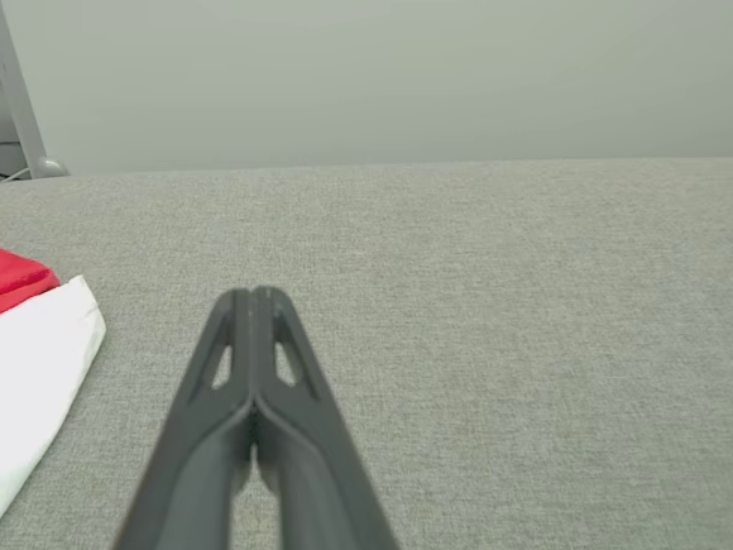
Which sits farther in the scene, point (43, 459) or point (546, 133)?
point (546, 133)

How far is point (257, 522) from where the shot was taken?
0.231 meters

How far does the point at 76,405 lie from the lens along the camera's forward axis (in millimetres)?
266

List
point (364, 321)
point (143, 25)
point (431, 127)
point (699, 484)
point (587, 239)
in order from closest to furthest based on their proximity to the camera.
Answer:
point (699, 484)
point (364, 321)
point (587, 239)
point (143, 25)
point (431, 127)

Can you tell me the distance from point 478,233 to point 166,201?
0.206 m

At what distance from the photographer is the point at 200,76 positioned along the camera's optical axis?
0.638 m

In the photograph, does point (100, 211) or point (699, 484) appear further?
point (100, 211)

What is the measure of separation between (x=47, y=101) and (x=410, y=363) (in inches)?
22.48

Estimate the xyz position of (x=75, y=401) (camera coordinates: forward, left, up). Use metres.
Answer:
(0.267, 0.134, -0.060)

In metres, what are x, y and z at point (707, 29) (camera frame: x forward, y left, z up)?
(0.638, -0.311, 0.229)

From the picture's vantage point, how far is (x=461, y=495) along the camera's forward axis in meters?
0.249

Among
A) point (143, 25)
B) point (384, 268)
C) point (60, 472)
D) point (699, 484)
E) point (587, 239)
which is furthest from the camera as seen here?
point (143, 25)

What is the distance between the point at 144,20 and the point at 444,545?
571 mm

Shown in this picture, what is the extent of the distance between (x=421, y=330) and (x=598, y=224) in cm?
15.0

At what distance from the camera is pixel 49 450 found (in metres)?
0.246

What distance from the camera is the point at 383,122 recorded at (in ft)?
2.240

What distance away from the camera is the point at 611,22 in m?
0.628

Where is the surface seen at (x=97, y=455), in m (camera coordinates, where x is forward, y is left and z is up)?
(0.246, 0.113, -0.078)

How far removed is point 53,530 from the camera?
220 mm

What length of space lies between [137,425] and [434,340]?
0.145 meters

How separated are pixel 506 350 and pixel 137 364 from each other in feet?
0.575

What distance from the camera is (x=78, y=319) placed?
276 mm

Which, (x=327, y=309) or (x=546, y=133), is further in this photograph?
(x=546, y=133)
